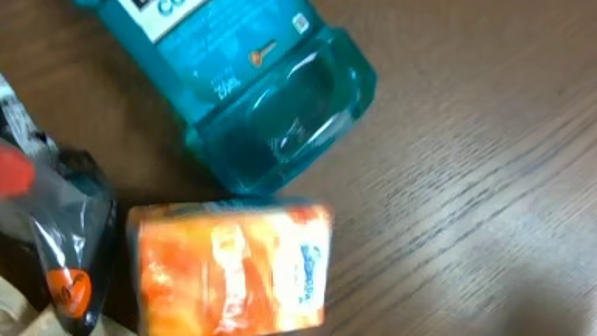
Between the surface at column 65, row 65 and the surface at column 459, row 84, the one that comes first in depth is the surface at column 65, row 65.
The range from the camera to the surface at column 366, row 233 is 0.243 m.
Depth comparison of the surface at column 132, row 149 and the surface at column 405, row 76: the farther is the surface at column 405, row 76.
